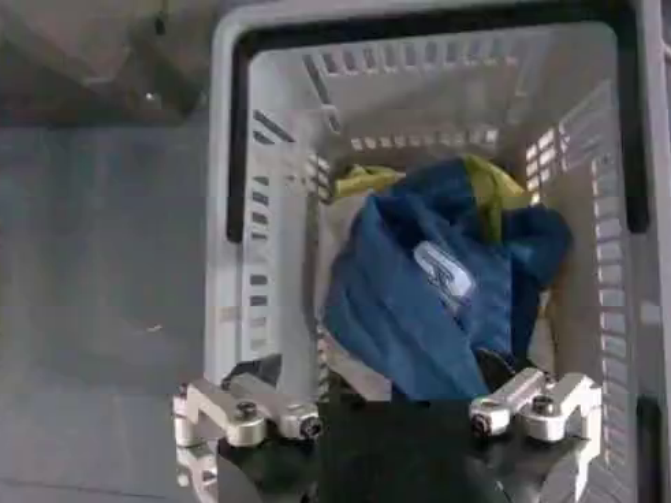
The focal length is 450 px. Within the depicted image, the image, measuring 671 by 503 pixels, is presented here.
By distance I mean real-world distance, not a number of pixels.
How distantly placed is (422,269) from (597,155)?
15.3 centimetres

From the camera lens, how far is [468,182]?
1.282ft

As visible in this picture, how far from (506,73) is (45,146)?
0.562 metres

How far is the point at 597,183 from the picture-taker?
30.5cm

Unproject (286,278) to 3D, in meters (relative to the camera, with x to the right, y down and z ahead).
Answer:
(-0.043, 0.024, 0.404)

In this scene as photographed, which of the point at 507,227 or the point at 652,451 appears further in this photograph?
the point at 507,227

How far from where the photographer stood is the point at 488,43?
1.010 feet

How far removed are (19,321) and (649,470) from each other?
672 millimetres

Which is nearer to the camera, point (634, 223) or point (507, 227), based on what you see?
point (634, 223)

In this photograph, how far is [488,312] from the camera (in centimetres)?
35.1

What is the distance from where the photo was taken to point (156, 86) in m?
0.483

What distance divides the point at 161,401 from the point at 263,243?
0.290 metres

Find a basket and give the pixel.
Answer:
(233,205)

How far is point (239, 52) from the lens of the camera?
1.042 ft

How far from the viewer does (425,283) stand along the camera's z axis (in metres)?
0.361

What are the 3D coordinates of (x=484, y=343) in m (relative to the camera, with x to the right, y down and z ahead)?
(0.119, 0.073, 0.350)

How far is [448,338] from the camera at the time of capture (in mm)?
347

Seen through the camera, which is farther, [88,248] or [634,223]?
[88,248]
